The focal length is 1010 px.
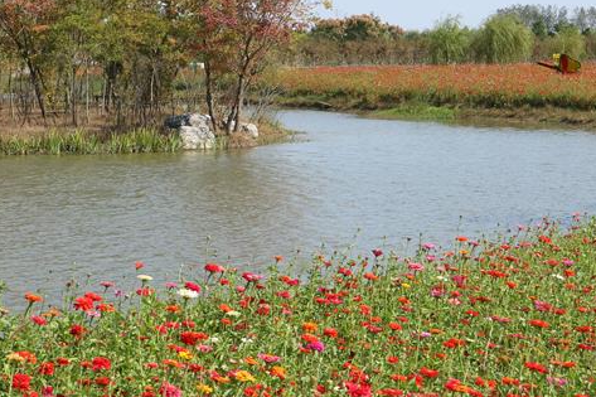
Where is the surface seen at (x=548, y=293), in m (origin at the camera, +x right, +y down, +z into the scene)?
(1.98, 0.74, 8.04)

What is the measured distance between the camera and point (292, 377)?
225 inches

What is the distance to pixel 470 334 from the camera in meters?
6.99

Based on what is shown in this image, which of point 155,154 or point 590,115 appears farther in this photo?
point 590,115

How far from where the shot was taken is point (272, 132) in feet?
103

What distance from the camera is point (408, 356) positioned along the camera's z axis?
6.61 metres

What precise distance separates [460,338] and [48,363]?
301 centimetres

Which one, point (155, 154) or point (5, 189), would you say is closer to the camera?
point (5, 189)

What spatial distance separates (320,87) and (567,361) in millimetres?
44378

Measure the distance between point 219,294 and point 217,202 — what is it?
9.34 m

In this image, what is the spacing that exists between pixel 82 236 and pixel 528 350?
8.43 metres

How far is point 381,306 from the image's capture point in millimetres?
7701

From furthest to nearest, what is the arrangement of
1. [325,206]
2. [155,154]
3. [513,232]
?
[155,154] → [325,206] → [513,232]

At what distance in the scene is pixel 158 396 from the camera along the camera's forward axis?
4.57m

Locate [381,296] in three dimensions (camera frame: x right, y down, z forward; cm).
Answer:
(65, 77, 793)

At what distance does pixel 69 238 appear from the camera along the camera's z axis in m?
13.5

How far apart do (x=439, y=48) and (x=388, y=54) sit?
466cm

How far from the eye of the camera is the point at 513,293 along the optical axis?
8.11 m

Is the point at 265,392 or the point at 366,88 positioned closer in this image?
the point at 265,392

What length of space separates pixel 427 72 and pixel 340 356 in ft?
145

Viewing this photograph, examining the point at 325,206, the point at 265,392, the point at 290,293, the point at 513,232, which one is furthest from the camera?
the point at 325,206

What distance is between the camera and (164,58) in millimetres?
30325

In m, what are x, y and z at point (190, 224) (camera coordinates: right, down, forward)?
(-1.58, 0.39, 14.85)
